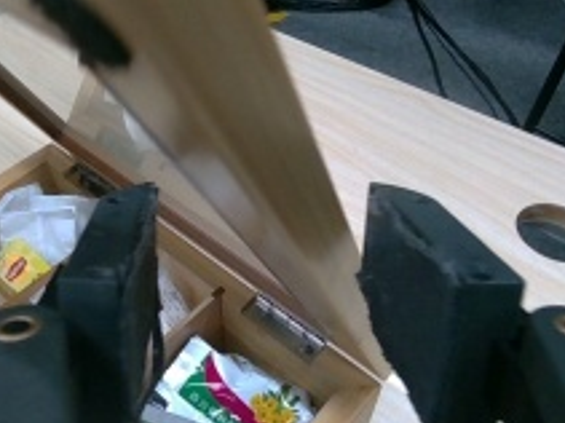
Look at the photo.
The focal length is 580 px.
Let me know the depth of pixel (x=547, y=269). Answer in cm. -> Around 38.0 cm
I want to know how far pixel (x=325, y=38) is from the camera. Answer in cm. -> Around 170.4 cm
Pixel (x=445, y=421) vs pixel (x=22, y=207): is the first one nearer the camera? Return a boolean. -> True
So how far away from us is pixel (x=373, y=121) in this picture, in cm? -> Around 47.3 cm
